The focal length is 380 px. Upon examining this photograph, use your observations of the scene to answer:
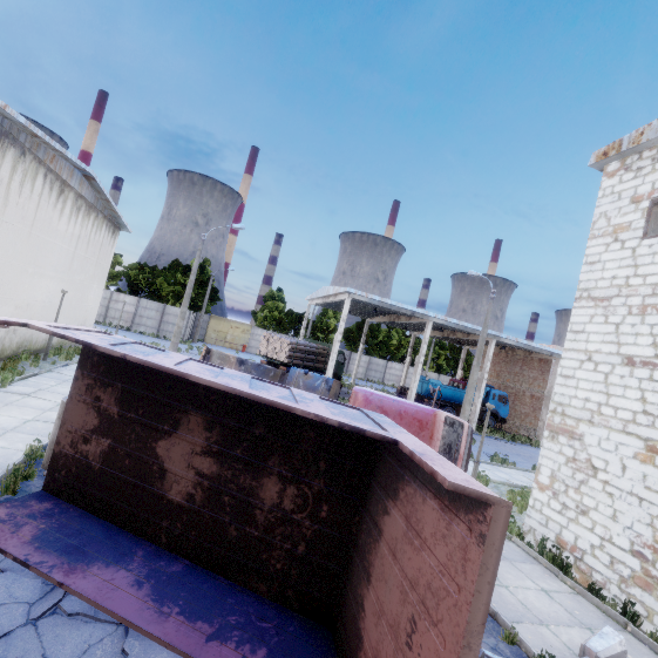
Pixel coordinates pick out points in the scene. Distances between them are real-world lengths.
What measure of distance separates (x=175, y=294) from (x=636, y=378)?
43.1 meters

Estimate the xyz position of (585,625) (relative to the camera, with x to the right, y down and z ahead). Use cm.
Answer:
(484, 561, 736)

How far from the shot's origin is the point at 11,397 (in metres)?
11.1

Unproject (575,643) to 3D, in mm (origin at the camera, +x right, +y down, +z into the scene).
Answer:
(4238, 5429, 6719)

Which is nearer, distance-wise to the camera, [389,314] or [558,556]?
[558,556]

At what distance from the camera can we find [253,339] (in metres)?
52.1

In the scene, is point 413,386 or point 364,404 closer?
point 364,404

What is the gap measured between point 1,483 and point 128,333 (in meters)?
34.0

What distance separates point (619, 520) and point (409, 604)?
7748mm

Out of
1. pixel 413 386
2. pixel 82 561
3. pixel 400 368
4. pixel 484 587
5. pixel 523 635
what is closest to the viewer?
pixel 484 587

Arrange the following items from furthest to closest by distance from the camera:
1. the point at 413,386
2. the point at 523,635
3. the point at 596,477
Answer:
the point at 413,386 → the point at 596,477 → the point at 523,635

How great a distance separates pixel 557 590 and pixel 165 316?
4052 cm

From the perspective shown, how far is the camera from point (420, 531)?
12.2 feet

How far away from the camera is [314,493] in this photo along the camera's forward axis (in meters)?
5.48

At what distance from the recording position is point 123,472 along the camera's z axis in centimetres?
624

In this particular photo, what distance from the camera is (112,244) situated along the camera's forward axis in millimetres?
23759

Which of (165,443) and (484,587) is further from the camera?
(165,443)

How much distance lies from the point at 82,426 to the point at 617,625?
429 inches

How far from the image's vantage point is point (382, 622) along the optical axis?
3.97 m

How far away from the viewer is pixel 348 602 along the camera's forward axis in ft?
16.1

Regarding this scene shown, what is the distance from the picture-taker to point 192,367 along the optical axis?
540 cm

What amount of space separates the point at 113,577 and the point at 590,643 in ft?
23.6

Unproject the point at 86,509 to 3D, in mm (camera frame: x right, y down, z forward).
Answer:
(-4178, 3106, 6335)
